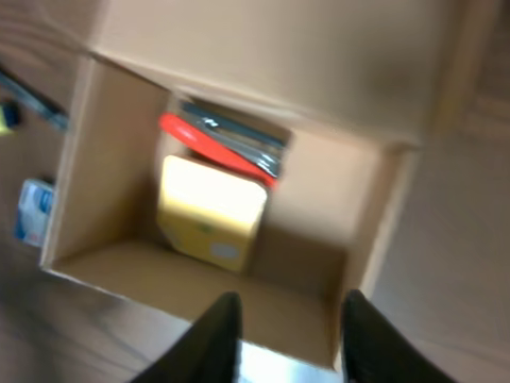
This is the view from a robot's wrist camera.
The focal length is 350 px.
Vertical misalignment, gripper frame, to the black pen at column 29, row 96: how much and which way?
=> Up by 2.1 cm.
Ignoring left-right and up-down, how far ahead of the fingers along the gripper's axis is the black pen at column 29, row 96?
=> 23.8 cm.
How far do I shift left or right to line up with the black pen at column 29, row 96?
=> Left by 23.1 cm.
